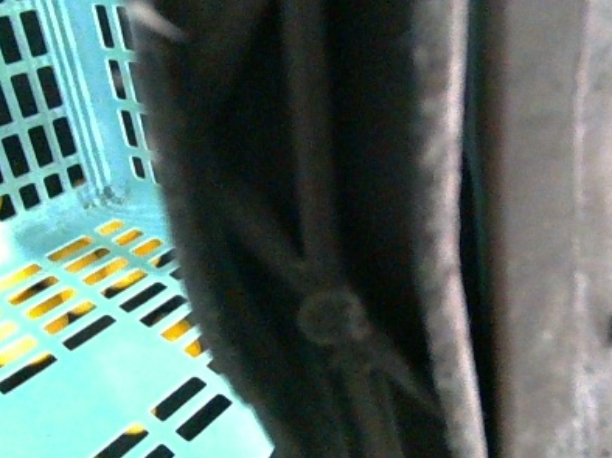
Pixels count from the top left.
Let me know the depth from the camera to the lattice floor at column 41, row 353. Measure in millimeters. 277 millimeters.
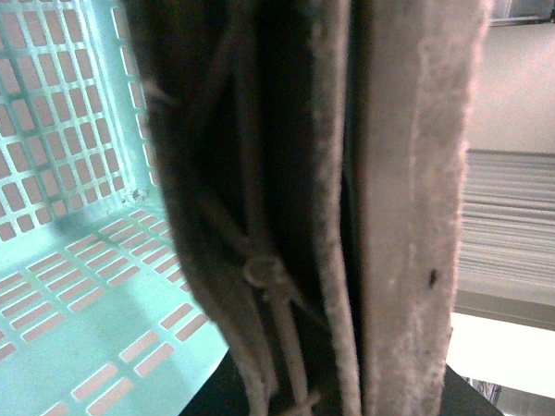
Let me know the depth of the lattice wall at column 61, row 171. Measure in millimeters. 302 millimeters.
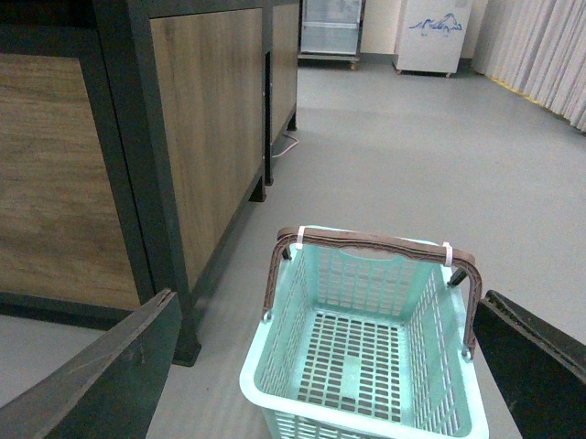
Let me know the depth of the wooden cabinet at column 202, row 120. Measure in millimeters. 628 millimeters.
